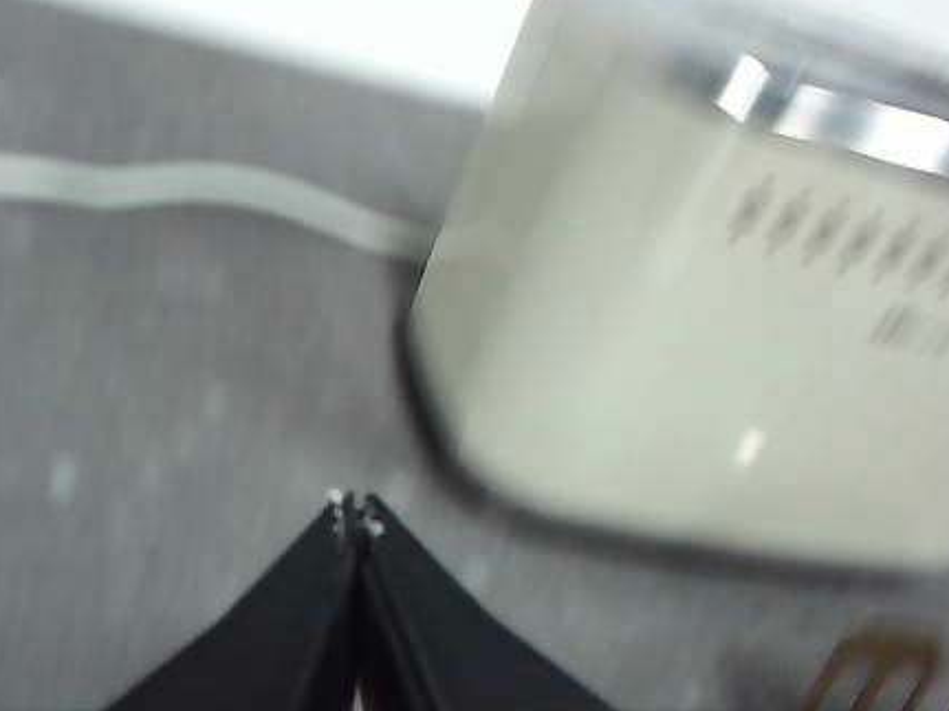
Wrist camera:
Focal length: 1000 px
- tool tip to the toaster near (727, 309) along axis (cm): 19.0
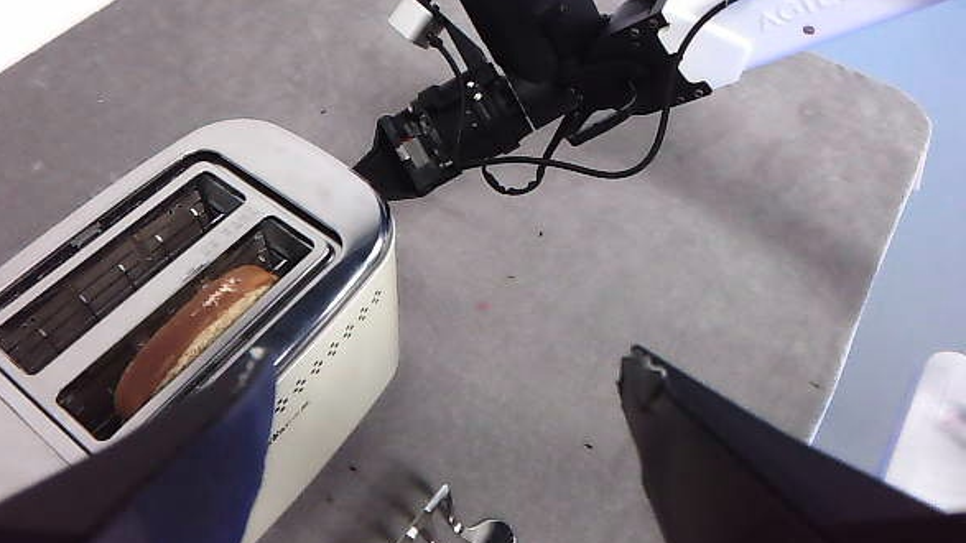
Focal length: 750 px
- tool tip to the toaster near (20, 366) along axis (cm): 20.3
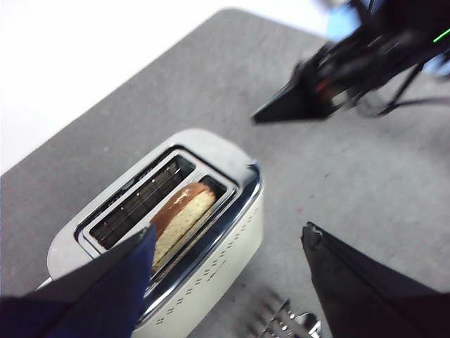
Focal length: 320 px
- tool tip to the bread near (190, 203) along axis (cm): 18.5
